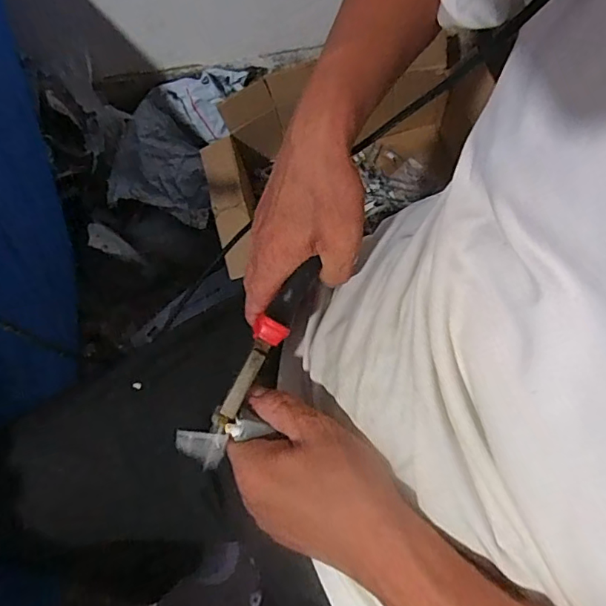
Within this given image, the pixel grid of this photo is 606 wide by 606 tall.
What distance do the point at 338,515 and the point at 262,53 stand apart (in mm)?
862

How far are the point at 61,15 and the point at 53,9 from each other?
0.016 meters

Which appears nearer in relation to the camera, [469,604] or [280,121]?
[469,604]

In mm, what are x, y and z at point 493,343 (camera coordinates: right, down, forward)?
(92, 18, 256)

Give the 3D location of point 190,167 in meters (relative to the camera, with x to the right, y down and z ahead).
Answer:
(-0.216, -0.261, 0.951)

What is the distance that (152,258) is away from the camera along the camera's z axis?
987mm

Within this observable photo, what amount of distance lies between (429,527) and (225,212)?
27.18 inches

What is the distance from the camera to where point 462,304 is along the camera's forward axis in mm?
272

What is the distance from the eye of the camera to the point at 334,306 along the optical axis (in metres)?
0.362

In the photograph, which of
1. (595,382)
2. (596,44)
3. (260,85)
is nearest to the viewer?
(596,44)

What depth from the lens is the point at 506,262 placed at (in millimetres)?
258

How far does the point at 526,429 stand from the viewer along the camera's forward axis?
0.810 ft

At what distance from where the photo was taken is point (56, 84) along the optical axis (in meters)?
0.817

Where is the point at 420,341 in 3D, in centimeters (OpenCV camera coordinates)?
(6.4, 2.0, 28.8)

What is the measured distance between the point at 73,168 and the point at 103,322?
11.49 inches

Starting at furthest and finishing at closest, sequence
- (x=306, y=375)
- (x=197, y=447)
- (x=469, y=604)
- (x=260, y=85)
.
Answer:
(x=260, y=85), (x=306, y=375), (x=197, y=447), (x=469, y=604)

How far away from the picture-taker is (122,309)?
3.222 feet

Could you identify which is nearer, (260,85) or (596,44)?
(596,44)

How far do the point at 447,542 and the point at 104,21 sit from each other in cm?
91.4

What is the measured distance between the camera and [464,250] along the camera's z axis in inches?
11.00

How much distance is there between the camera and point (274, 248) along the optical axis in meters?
0.323

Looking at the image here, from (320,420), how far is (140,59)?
0.855 meters

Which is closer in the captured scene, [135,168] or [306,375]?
[306,375]
